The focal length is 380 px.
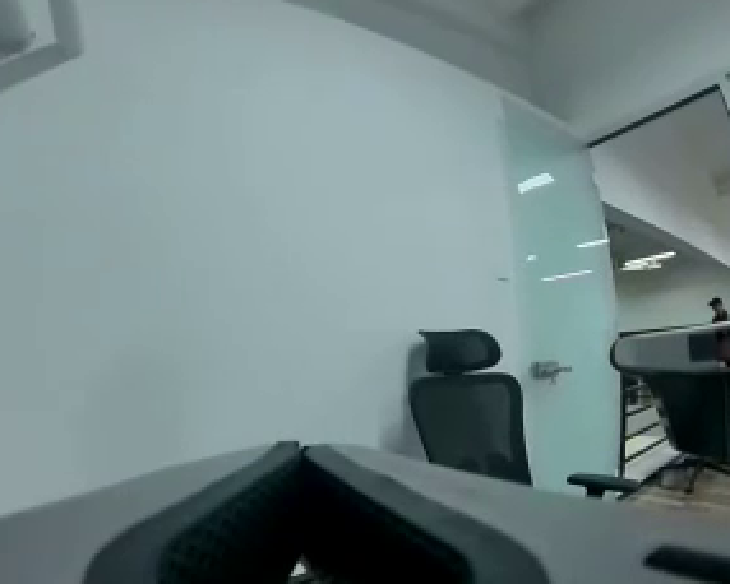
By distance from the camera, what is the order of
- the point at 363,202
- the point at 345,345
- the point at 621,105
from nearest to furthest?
the point at 345,345 < the point at 363,202 < the point at 621,105

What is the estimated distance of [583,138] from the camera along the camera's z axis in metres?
2.293

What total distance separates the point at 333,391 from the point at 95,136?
1.123 m

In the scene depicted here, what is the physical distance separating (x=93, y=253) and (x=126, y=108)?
1.620ft

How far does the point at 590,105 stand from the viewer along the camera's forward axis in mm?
2281

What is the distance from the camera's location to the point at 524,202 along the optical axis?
1877mm

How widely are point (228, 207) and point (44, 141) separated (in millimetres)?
619

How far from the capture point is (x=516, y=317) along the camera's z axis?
1778 mm

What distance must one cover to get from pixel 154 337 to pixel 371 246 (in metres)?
0.806

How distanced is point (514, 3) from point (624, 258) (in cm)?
328.0

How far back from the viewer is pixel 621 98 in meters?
2.127

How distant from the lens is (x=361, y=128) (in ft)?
4.781

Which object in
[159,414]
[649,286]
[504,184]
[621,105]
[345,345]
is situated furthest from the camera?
[649,286]

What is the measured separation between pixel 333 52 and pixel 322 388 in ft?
4.409

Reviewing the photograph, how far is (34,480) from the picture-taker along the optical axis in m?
0.765

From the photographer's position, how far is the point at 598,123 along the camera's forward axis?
2.251 meters

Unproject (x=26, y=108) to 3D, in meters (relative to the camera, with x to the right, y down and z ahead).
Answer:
(-1.024, -0.562, 0.830)

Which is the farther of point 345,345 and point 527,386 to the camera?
point 527,386

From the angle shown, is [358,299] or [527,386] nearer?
[358,299]

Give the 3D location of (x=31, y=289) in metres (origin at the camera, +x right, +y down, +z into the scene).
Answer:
(-0.904, 0.007, 0.822)

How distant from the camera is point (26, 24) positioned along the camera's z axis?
30.11 inches

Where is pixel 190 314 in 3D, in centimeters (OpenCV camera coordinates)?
(-50.9, 7.3, 105.2)

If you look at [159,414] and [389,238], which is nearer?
[159,414]
